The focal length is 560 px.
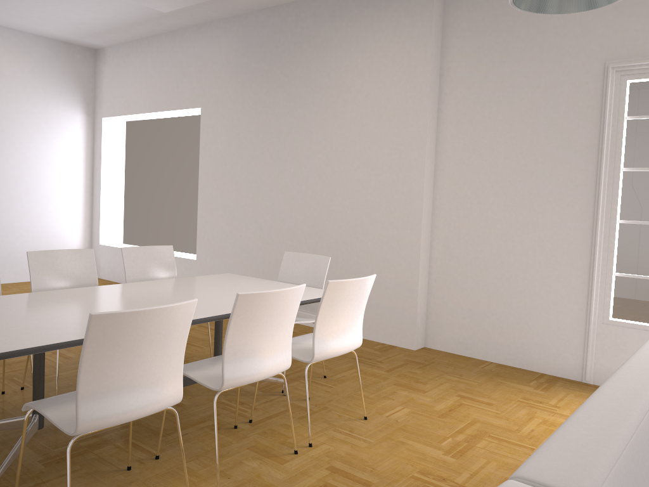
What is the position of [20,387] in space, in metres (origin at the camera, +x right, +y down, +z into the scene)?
(-2.07, 1.06, 3.82)

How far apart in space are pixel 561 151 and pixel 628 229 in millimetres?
791

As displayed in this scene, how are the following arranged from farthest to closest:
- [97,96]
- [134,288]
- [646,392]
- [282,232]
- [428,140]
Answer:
[97,96], [282,232], [428,140], [134,288], [646,392]

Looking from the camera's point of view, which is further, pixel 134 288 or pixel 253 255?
pixel 253 255

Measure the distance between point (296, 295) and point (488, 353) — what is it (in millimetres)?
2781

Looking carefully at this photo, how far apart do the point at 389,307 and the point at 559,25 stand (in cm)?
286

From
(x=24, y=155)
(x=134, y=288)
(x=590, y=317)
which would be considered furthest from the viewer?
(x=24, y=155)

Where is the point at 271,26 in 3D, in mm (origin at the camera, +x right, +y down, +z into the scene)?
(-595, -2300, 6314)

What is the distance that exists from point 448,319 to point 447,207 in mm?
1049

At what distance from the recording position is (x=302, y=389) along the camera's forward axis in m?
4.03

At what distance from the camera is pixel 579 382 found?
450cm

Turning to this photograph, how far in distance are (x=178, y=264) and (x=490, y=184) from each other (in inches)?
169

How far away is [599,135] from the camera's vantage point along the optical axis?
440 centimetres

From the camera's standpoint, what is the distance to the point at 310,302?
361cm

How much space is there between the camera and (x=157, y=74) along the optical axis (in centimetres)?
765

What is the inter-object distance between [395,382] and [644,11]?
335 cm

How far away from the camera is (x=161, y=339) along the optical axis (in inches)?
88.7

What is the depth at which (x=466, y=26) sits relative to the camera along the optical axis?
16.6ft

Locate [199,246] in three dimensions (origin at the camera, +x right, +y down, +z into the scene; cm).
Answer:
(-159, 19, 716)

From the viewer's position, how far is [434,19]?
5.09 meters

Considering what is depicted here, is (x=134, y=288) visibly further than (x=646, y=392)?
Yes

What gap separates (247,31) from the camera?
6558 mm
